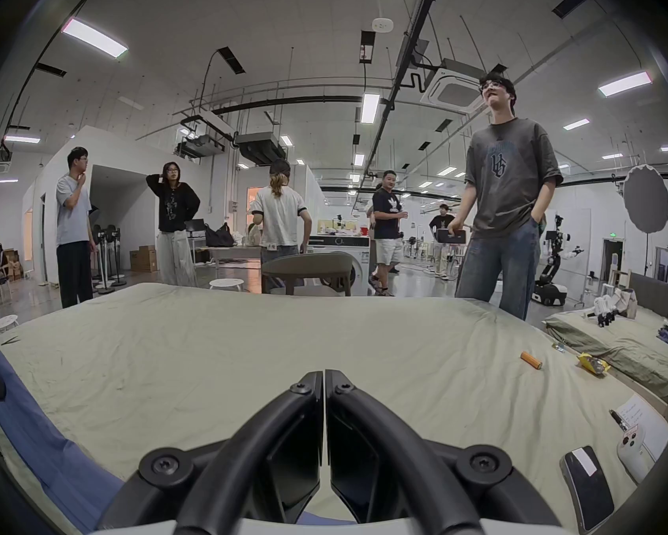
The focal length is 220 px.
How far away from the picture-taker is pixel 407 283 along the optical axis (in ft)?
13.82

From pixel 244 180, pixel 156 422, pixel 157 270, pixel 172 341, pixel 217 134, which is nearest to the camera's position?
pixel 156 422

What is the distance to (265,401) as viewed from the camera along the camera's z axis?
0.34 m

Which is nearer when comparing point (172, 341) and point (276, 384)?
point (276, 384)

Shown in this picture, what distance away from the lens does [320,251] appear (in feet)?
6.88

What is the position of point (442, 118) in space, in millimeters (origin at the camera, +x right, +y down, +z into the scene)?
(3867, -5318, 6247)

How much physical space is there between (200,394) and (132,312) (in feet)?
2.03

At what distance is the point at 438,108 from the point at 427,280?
19.010ft

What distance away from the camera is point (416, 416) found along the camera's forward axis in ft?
1.01

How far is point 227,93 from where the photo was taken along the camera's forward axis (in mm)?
4887

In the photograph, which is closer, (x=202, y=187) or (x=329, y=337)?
(x=329, y=337)

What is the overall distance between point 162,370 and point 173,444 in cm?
22.2

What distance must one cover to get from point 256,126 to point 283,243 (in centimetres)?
797.3

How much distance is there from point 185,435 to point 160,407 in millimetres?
89

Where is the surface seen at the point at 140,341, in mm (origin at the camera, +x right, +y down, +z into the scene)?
(-550, 205, 458)

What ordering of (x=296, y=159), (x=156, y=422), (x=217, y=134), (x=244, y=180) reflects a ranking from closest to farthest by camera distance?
(x=156, y=422), (x=217, y=134), (x=244, y=180), (x=296, y=159)

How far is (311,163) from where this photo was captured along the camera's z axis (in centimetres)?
830.5

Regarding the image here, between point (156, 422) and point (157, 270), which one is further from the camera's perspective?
point (157, 270)

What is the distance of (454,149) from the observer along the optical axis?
6.73 meters

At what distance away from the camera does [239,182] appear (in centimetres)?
677.7

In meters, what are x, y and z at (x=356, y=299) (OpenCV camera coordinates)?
(0.107, 0.146, 1.029)

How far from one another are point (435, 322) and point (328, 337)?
39.5 cm

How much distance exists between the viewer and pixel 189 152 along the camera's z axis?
17.225ft
